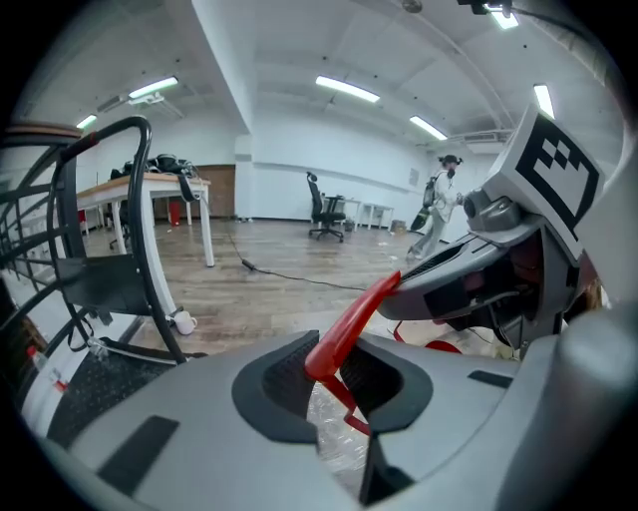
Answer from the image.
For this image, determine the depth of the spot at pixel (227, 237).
about 2.14m
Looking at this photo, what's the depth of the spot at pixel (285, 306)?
about 0.90m
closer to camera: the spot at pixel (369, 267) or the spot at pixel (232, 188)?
the spot at pixel (369, 267)
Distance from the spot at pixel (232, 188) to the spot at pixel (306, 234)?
about 2.47m
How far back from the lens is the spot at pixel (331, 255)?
about 1.87m
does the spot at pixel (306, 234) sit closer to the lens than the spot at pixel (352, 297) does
no
